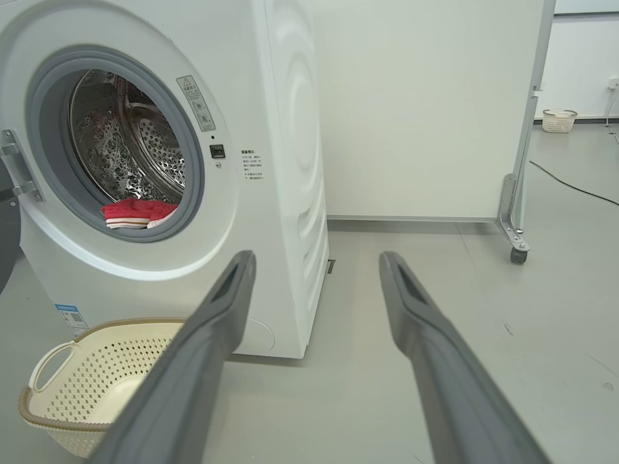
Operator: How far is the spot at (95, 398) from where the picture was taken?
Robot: 58.9 centimetres
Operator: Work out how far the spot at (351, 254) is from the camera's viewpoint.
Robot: 110.3 centimetres
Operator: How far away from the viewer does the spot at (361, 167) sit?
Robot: 107.6 centimetres
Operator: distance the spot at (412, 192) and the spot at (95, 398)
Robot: 102.1 centimetres
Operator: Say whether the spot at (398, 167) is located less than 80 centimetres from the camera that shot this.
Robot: No
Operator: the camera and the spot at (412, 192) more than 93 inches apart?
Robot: No
